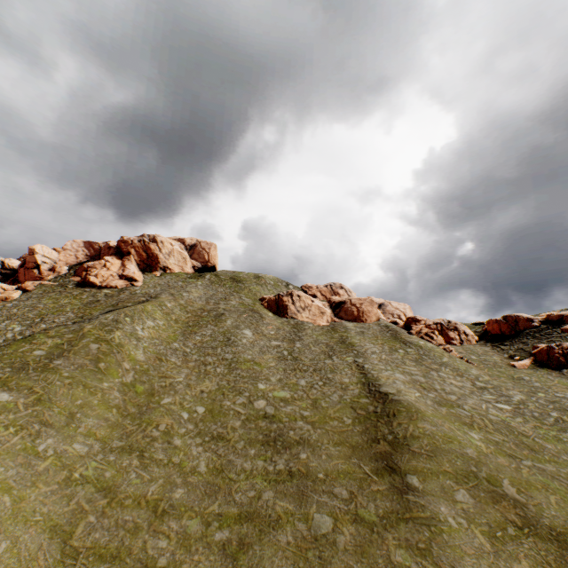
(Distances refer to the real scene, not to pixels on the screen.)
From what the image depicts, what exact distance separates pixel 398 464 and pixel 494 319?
49.6 m

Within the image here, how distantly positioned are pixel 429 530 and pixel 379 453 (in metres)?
5.87

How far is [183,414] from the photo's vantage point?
25.8 m

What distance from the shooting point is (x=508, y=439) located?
2309 cm

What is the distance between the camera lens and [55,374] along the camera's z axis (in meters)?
25.3

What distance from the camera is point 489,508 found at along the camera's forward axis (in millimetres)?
16375

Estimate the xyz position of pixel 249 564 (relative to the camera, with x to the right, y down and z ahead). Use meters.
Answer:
(-1.67, 13.73, 13.88)

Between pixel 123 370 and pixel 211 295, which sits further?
pixel 211 295

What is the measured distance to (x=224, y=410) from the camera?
26859mm

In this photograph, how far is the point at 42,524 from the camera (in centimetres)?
1443

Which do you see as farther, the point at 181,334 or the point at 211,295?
the point at 211,295

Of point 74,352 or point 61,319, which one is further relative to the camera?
point 61,319

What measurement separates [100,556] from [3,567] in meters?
3.73

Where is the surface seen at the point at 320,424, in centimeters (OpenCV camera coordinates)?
(322, 1231, 2484)

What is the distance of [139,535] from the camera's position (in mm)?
15117

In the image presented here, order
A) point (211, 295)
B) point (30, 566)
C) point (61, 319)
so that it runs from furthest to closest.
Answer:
point (211, 295), point (61, 319), point (30, 566)

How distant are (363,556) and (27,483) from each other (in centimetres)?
1863

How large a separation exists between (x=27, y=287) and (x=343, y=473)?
221ft

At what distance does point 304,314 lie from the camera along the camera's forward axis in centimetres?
5794

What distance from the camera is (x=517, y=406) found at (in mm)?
29250

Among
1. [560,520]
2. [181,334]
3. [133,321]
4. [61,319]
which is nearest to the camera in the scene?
[560,520]

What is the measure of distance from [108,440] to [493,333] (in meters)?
63.3

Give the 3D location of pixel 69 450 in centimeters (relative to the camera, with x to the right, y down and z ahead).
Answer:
(-1449, 1125, 1920)
